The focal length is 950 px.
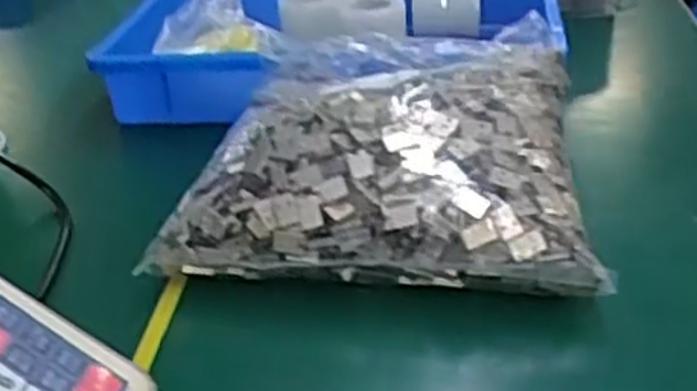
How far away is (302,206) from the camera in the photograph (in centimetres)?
52.1

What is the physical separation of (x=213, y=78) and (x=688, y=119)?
1.133 ft

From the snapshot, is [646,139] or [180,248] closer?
[180,248]

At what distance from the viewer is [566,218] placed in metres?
0.512

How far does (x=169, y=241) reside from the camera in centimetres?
53.2

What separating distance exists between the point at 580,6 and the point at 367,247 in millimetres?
501

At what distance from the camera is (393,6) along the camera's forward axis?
805 millimetres

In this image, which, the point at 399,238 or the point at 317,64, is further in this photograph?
the point at 317,64

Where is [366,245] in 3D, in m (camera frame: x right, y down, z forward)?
(0.010, 0.027, 0.516)

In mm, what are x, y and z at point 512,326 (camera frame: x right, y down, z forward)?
(91, 73, 528)

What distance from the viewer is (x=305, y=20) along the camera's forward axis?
2.653 ft

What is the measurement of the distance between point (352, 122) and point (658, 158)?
22.1 cm

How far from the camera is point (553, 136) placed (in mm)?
572

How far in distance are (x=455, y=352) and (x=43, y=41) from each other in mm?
771

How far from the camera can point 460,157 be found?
527mm

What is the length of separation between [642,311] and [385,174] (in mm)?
162

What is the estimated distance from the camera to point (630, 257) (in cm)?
55.1

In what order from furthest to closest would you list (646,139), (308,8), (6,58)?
(6,58) → (308,8) → (646,139)

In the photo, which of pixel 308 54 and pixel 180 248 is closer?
pixel 180 248

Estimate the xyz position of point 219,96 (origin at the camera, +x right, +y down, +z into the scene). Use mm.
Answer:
(-97, -75, 714)

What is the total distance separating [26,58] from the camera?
1048 mm

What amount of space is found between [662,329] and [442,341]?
4.71 inches

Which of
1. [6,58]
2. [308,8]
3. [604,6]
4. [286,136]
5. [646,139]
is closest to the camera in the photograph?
[286,136]
